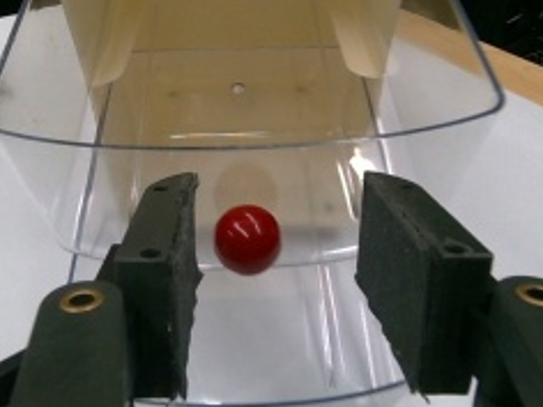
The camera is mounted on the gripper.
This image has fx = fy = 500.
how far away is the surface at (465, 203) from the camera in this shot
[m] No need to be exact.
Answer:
0.31
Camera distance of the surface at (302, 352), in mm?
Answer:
233
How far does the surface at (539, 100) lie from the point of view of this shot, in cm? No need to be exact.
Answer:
43
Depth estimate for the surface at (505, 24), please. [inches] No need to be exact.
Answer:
71
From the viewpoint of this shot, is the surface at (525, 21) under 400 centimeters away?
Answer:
yes
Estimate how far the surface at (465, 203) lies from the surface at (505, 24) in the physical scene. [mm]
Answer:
1778
